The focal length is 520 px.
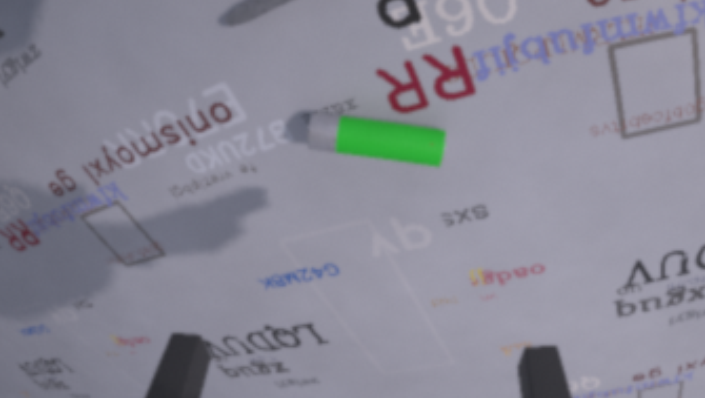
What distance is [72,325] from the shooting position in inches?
13.59

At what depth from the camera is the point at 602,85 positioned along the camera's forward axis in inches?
6.71

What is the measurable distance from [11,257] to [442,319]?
11.15 inches

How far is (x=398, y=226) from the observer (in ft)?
0.762

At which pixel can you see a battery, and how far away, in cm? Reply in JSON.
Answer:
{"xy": [375, 140], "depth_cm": 18.7}

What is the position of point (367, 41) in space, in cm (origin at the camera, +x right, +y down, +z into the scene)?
(0.4, -5.5, 17.5)

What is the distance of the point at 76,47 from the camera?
190mm

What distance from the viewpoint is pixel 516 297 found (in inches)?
10.05

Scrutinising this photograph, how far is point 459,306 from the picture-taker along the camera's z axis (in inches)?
10.45

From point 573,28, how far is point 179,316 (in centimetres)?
27.1

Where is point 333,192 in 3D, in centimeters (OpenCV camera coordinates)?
(-0.8, -0.3, 22.4)

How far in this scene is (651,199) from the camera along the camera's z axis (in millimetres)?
200

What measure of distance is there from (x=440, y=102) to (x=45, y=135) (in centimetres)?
18.6

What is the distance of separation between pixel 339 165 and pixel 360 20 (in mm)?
64

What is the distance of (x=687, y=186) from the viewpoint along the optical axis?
0.630 ft
